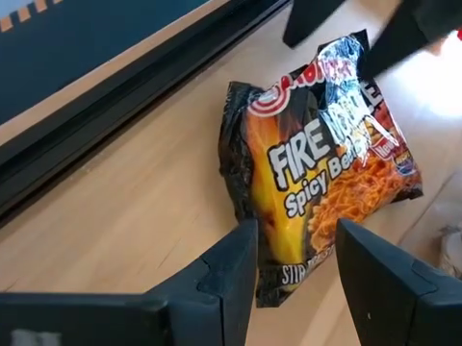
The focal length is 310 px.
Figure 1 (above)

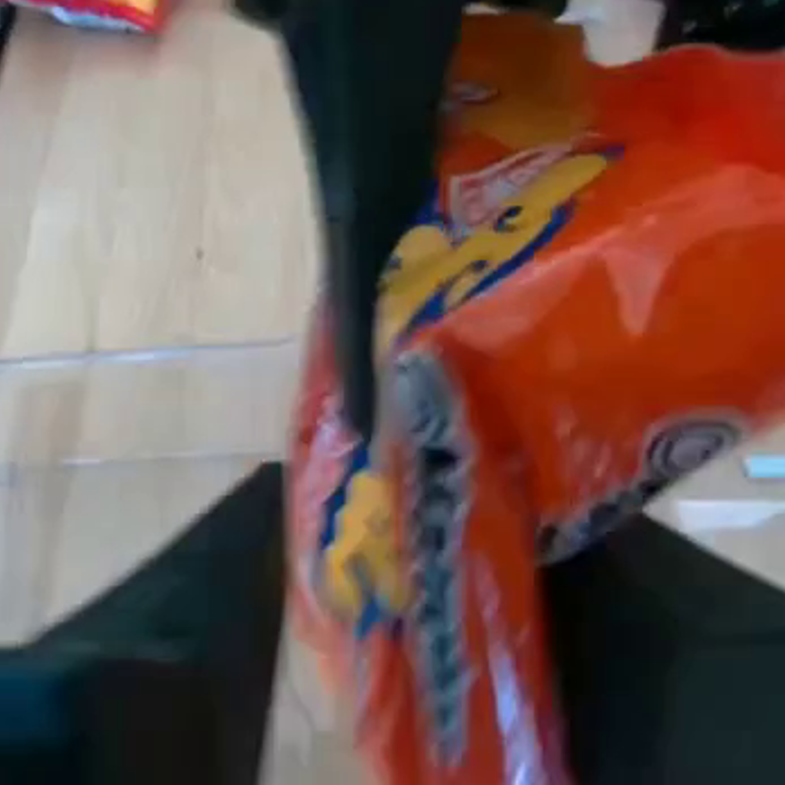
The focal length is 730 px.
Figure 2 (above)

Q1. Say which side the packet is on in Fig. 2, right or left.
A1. left

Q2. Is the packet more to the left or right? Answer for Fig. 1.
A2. right

